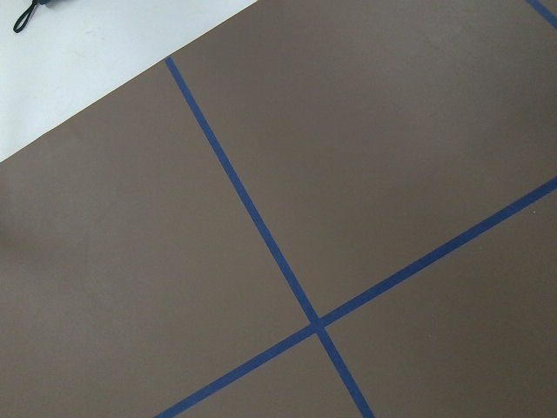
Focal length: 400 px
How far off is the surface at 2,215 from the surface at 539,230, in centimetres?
63.1 centimetres

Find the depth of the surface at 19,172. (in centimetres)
54.1 centimetres

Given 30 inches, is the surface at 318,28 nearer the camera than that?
yes

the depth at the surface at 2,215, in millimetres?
527 millimetres

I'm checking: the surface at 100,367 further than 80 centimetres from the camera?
no

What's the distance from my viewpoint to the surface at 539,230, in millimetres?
395 millimetres

